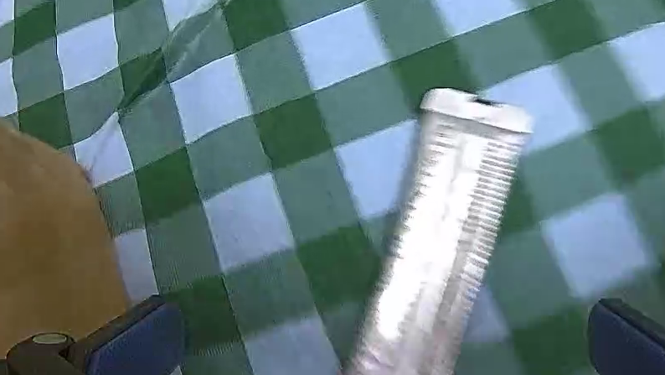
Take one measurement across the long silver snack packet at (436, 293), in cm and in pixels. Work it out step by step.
Real span ≈ 3.4 cm
Edges: (380, 276), (473, 304)
Span in the image = √((473 − 380)² + (304 − 276)²) = 97 px
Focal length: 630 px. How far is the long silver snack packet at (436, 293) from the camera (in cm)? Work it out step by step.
Distance from the camera = focal length × real span / span in the image = 630 × 3.4 / 97 = 22.1 cm
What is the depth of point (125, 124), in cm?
25.0
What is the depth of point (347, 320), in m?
0.212
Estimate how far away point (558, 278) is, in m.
0.209
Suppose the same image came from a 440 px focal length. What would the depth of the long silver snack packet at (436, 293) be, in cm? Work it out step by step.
Distance from the camera = focal length × real span / span in the image = 440 × 3.4 / 97 = 15.4 cm
